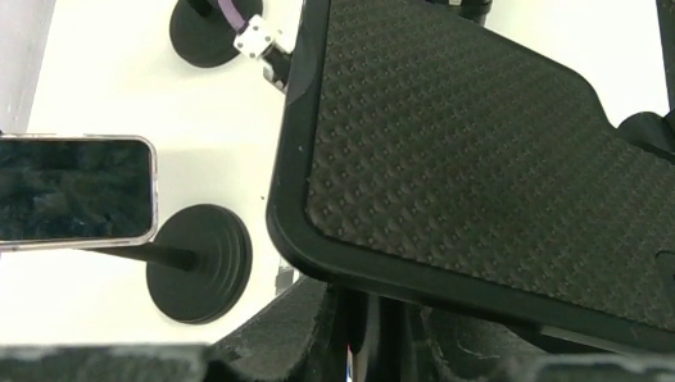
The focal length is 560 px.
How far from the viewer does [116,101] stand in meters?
0.65

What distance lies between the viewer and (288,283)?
0.48 meters

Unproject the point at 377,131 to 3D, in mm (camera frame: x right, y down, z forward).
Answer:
(6, -9, 83)

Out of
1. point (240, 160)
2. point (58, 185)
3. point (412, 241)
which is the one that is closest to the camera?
point (412, 241)

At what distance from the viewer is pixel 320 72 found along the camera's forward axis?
0.09 metres

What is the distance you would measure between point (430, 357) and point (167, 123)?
0.57 metres

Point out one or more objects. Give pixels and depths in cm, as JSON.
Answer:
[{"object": "empty black phone stand", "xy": [472, 176], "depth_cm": 8.5}]

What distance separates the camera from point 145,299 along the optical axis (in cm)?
55.7

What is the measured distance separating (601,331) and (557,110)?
0.05 m

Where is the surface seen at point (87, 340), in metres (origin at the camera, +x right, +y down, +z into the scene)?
(-0.247, 0.148, 0.575)

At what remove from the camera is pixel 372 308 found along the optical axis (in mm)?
105

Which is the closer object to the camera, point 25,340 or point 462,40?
point 462,40

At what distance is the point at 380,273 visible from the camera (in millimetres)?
70

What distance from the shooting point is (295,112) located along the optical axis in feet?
0.26

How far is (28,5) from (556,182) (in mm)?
805

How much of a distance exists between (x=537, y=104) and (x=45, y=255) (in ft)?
2.11

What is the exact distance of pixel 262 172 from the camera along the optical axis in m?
0.53

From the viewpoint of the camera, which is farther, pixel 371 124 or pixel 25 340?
pixel 25 340
